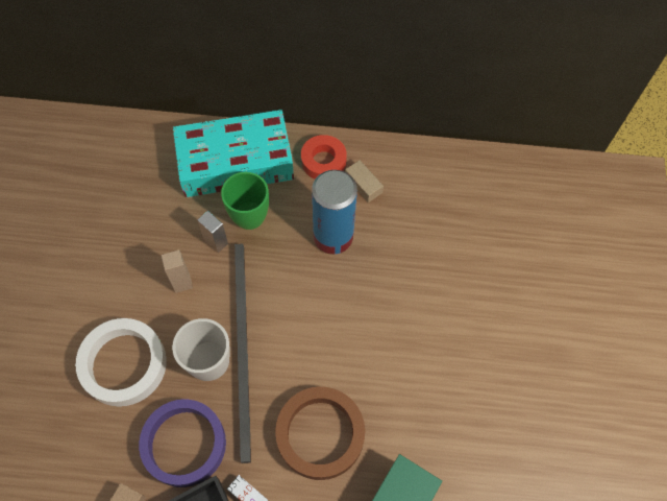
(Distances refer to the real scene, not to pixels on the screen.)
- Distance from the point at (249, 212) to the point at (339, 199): 13.1 cm
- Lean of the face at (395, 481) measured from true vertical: 90°
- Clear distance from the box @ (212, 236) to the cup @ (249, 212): 1.9 cm
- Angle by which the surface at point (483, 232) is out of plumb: 90°
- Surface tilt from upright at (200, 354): 90°
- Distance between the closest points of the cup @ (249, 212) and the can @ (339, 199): 6.1 cm
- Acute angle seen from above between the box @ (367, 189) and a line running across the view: 52°
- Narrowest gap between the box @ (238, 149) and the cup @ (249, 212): 1.6 cm
